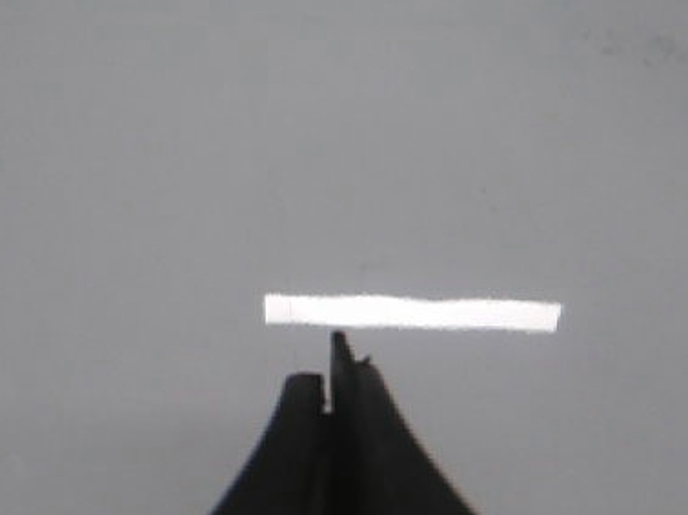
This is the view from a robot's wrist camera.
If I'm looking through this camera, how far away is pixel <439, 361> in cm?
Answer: 34.4 cm.
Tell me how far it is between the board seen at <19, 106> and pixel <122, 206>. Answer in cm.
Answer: 6.0 cm.
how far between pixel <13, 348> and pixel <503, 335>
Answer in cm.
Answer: 18.7 cm.
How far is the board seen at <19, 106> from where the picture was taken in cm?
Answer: 35.4 cm.
